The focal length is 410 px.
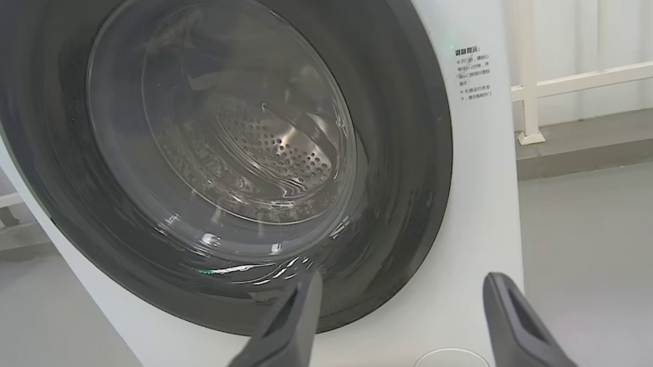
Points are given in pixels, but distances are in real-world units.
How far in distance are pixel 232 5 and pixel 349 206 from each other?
22.4 centimetres

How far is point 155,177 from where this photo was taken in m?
0.525

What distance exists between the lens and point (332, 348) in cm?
56.0

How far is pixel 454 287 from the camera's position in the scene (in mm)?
477

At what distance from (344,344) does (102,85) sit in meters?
0.418

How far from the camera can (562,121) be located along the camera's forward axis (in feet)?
4.095

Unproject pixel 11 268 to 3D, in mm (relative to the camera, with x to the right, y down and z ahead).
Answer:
(-1155, 319, 1643)

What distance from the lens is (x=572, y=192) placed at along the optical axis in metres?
0.991

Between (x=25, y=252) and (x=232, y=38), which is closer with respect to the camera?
(x=232, y=38)

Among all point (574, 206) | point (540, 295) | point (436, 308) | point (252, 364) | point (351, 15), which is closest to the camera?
point (252, 364)

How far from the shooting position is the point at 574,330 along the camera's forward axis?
0.617 meters

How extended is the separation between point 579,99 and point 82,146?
129.0 centimetres

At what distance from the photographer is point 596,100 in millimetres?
1198

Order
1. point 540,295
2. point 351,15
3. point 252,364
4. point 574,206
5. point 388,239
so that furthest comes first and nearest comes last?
point 574,206 → point 540,295 → point 388,239 → point 351,15 → point 252,364

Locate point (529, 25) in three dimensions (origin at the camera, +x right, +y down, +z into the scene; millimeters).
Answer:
(542, -426, 1076)

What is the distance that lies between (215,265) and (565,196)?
0.883 metres

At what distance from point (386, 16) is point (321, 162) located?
0.632 ft

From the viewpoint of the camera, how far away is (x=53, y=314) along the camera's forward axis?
1201 millimetres

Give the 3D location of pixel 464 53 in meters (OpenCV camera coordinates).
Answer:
(0.123, -0.116, 0.366)

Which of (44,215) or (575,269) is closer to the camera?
(44,215)

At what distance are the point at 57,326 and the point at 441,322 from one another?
107.5 centimetres

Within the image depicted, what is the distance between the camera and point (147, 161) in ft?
1.703

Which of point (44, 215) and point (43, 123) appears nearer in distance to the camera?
point (43, 123)
